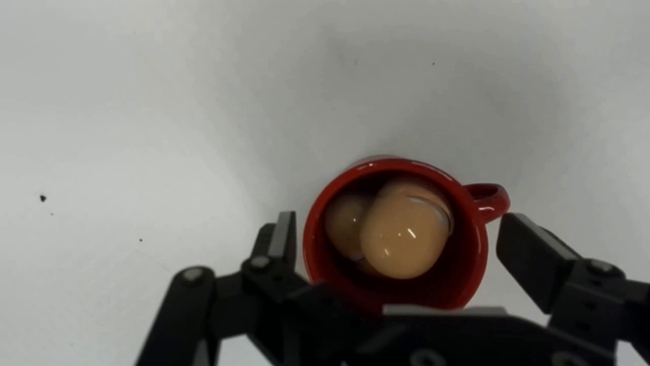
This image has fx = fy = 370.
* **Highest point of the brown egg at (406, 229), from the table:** 8.6cm
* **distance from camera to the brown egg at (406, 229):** 17.9cm
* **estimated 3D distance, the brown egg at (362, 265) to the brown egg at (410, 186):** 5.9cm
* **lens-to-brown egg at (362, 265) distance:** 21.7cm
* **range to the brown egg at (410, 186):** 18.7cm
